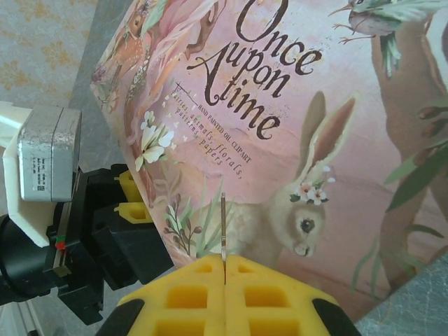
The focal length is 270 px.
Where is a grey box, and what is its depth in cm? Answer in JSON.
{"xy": [49, 139], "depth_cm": 13.0}
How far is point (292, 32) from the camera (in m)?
0.113
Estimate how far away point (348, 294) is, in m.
0.083
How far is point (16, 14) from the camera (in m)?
0.518
